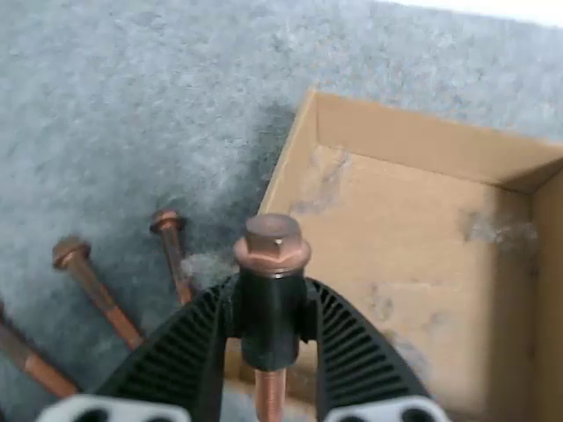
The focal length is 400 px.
<question>Which has the lower depth value, pixel (363, 244) or pixel (239, 123)?</question>
<answer>pixel (363, 244)</answer>
<question>Between pixel (239, 123) and the cardboard box seen at (422, 141), what's the distance? I need it in m. Round it. Leave out the unit.</question>
<answer>0.13</answer>
<question>Camera distance of the cardboard box seen at (422, 141)? I need it in m. Round it. Leave out the unit.</question>
<answer>0.24</answer>
<question>I need to know which of pixel (279, 209) and pixel (263, 95) is farther from the camera.</question>
<answer>pixel (263, 95)</answer>
<question>So how far is pixel (475, 40) from pixel (506, 232)? I need it in m. Round it. Leave out the unit.</question>
<answer>0.18</answer>
<question>Which is closest to the camera between pixel (475, 40) and pixel (231, 234)?</question>
<answer>pixel (231, 234)</answer>
<question>Pixel (506, 232): more than 0.18 metres from the lens or not?</question>
<answer>yes</answer>
<question>In three-dimensional space, how far apart are pixel (263, 95) and pixel (279, 209)? I need it in m. Round it. Leave out the unit.</question>
<answer>0.12</answer>
